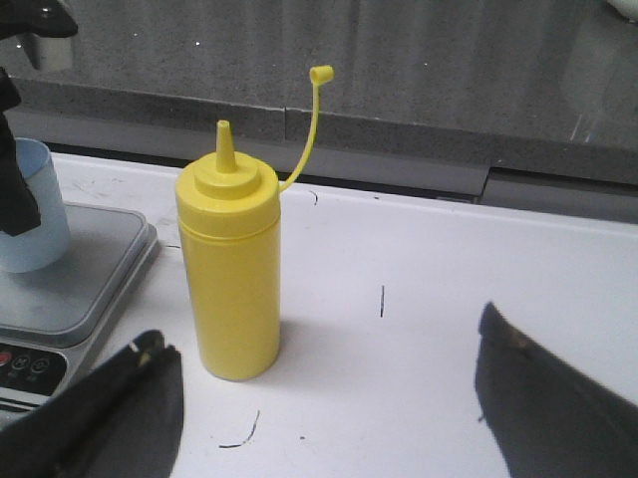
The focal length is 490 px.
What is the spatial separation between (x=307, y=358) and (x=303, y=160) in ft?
0.542

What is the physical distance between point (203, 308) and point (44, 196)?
14.2 centimetres

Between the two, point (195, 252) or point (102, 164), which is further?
point (102, 164)

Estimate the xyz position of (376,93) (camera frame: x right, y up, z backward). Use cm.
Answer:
(6.8, 15.1, -55.0)

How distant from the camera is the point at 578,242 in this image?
51.7cm

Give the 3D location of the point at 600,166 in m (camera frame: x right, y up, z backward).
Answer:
(0.283, 0.061, -0.493)

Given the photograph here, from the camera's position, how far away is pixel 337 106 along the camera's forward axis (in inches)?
20.55

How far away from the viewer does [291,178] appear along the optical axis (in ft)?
1.032

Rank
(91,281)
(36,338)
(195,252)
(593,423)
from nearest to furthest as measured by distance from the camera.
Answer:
1. (593,423)
2. (195,252)
3. (36,338)
4. (91,281)

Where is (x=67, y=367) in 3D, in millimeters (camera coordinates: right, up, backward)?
(-175, -99, -348)

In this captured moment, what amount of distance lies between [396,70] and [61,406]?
59.4 centimetres

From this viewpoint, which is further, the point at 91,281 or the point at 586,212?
the point at 586,212

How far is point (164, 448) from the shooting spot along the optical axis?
88 mm

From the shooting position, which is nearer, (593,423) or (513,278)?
(593,423)

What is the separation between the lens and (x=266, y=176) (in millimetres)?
294

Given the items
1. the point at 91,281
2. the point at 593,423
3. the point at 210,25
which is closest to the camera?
the point at 593,423

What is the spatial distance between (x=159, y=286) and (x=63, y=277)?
78 millimetres

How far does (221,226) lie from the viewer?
27.2 cm

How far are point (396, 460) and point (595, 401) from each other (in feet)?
0.959

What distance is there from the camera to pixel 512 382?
0.088 metres

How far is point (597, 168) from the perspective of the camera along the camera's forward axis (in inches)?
19.47

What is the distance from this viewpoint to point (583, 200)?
543 millimetres

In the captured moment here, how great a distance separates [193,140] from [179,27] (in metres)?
0.218
